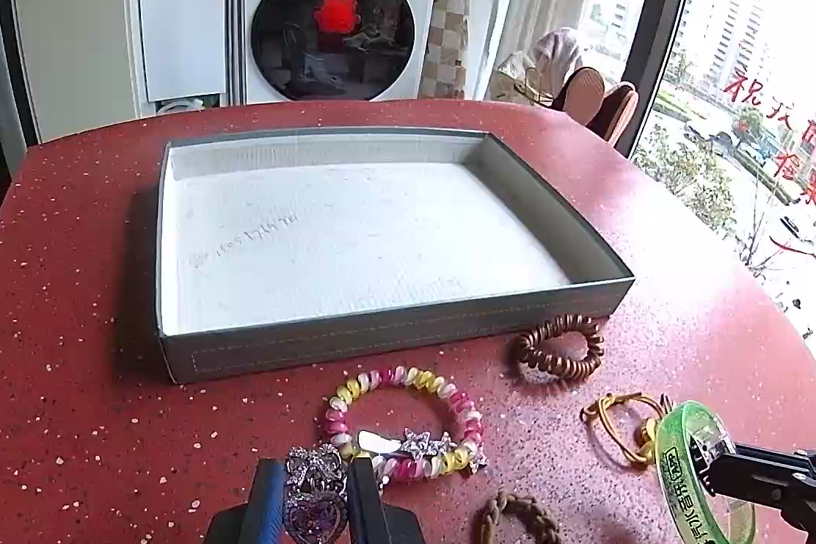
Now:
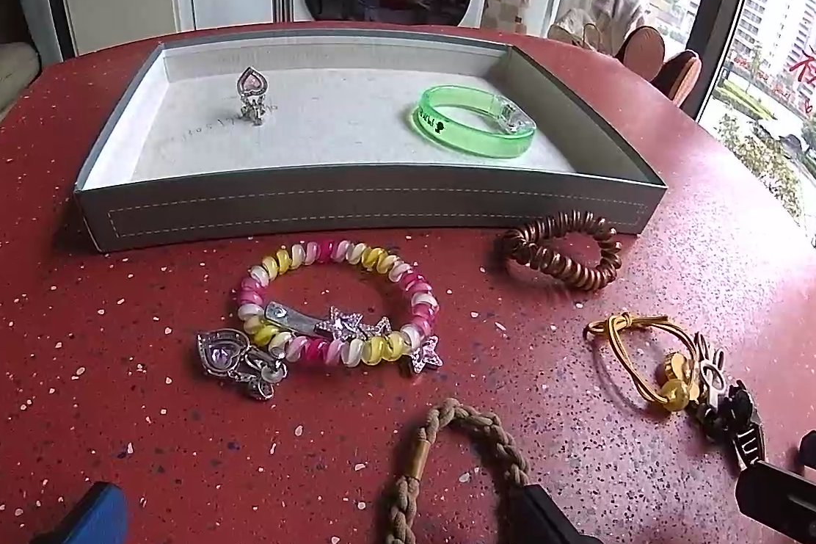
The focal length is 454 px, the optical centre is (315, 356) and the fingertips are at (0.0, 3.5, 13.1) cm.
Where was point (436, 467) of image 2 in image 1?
[498, 540]
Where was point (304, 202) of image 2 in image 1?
[362, 336]
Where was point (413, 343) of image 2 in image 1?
[473, 453]
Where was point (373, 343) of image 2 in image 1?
[446, 458]
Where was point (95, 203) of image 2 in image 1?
[180, 346]
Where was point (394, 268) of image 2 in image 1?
[442, 388]
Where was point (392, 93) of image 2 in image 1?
[392, 194]
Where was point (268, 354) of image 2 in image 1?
[364, 474]
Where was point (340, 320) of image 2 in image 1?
[414, 441]
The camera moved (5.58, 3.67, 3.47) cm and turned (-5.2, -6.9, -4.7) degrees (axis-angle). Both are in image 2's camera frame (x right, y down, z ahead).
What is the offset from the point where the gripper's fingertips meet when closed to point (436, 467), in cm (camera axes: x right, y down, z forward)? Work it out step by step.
In image 1: (498, 540)
Lens distortion: too large to triangulate
Depth ≈ 13.6 cm
Right of the camera ≈ 3.8 cm
Down from the camera ≈ 3.5 cm
Offset = (right, down, depth) − fingertips = (3.8, 3.5, 13.6) − (0.0, 3.5, 13.1) = (3.8, 0.0, 0.5) cm
If I closed now, would that point be between the fingertips? maybe
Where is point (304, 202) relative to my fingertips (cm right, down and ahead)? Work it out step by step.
In image 1: (362, 336)
Lens distortion: small
With the camera's turn undone = (362, 336) rotated by (5.2, 6.9, 4.7) degrees = (422, 300)
Shift in x = 422 − 304 = 118 px
Pixels from centre = 422 − 315 = 107 px
Depth = (focal length × move right − pixels from centre × move ahead) / shift = (454 × 5.58 − 107 × 3.47) / 118 = (2533.32 − 371.29) / 118 = 2162.03 / 118 = 18.3 cm
Right of the camera ≈ -0.5 cm
Down from the camera ≈ -6.4 cm
Offset = (right, down, depth) − fingertips = (-0.5, -6.4, 18.3) − (0.0, 3.5, 13.1) = (-0.5, -9.9, 5.2) cm
If I closed now, would that point be between the fingertips? no
